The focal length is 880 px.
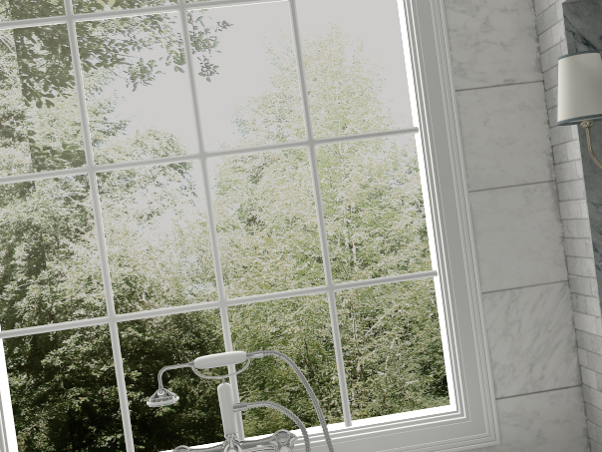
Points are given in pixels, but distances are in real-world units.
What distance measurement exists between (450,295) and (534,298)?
0.31 m

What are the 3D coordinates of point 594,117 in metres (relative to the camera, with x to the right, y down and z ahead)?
(0.88, -0.33, 2.61)

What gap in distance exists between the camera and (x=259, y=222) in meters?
8.19

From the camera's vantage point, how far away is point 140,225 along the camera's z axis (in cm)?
814

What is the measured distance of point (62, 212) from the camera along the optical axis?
8106mm

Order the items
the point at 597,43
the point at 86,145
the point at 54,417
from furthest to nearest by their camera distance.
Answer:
the point at 54,417
the point at 86,145
the point at 597,43

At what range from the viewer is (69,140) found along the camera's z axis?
8111 mm

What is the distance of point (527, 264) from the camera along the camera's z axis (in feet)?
10.3

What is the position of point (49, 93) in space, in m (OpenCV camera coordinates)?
(-2.24, -1.18, 8.11)

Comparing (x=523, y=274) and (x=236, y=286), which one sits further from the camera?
(x=236, y=286)

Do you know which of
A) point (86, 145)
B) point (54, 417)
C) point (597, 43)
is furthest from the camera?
point (54, 417)

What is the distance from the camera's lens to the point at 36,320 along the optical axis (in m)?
8.09

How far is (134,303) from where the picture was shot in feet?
26.7

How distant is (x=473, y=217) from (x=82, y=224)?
5.61 meters

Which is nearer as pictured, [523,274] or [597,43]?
[597,43]

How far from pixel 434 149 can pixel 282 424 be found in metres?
5.52

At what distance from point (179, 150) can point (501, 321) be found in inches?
214

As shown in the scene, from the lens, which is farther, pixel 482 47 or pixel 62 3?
pixel 62 3

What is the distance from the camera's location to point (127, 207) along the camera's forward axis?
813 cm

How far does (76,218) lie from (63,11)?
1.85 meters

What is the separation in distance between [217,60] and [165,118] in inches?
27.9

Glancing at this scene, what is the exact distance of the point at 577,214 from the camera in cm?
297

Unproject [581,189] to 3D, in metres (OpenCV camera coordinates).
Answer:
(0.94, -0.12, 2.91)
